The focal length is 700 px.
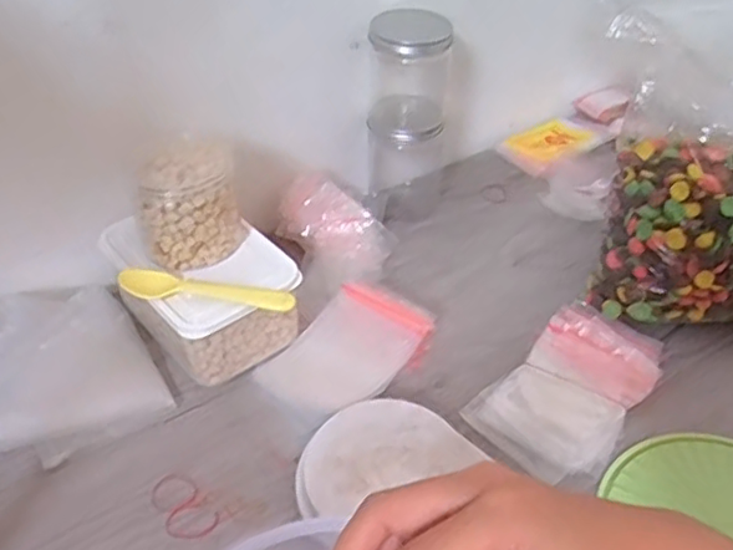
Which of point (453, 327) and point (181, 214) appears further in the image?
point (453, 327)

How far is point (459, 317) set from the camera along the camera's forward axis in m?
0.776

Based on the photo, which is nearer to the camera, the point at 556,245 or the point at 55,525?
the point at 55,525

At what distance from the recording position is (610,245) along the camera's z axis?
73.3 cm

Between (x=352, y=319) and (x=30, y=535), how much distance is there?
13.24 inches

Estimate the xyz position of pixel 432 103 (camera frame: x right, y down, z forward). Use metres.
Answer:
(0.079, -0.204, 0.838)

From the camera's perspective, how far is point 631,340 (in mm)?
698

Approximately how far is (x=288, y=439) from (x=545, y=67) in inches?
28.15

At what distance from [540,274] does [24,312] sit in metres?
0.556

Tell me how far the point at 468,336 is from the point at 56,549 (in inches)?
16.78

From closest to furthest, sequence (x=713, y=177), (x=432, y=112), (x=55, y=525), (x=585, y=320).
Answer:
(x=55, y=525) → (x=713, y=177) → (x=585, y=320) → (x=432, y=112)

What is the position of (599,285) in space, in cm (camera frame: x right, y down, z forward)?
(24.8, 1.1, 73.8)

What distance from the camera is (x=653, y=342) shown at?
0.694 meters

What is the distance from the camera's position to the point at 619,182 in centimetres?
72.2

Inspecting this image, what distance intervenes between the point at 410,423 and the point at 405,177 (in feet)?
1.409

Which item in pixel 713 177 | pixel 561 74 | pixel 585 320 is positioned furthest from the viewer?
pixel 561 74

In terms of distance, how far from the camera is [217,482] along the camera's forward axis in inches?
24.09

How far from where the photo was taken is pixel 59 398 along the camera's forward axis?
25.66 inches

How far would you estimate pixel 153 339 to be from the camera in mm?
730

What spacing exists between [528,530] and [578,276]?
60.3cm

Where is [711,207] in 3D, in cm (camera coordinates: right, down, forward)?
(32.5, -6.4, 64.8)

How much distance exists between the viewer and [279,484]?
605 mm
